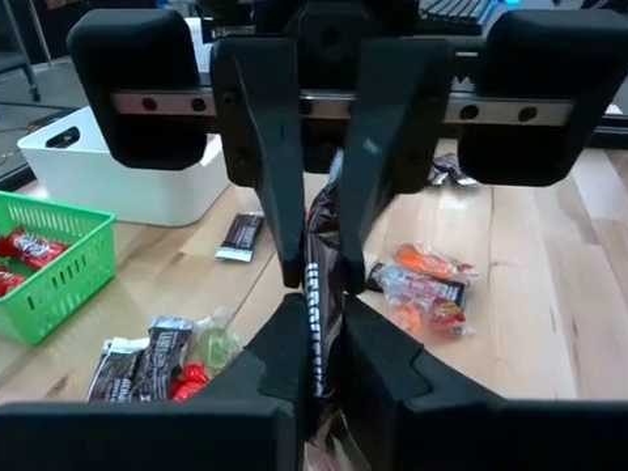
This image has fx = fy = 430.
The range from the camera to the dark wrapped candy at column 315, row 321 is 9 cm.
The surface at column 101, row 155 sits 38 cm from the camera.
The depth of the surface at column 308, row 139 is 17 cm.
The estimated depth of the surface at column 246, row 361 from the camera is 7 cm.
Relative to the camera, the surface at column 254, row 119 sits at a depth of 13 cm.
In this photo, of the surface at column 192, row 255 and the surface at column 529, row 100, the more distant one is the surface at column 192, row 255.
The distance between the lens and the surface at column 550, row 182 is 17 cm.
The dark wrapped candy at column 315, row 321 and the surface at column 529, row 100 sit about 12 cm from each other.
